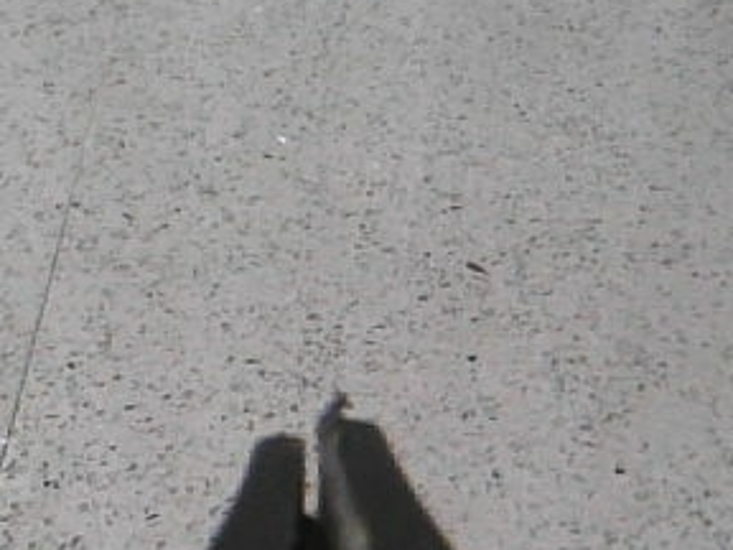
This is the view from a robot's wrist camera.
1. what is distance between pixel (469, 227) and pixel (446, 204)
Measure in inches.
0.5 in
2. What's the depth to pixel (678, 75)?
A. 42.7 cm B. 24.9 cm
A
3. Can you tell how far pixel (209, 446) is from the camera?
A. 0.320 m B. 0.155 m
A
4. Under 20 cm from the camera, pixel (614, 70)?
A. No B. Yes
A
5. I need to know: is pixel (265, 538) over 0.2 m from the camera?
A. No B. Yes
A
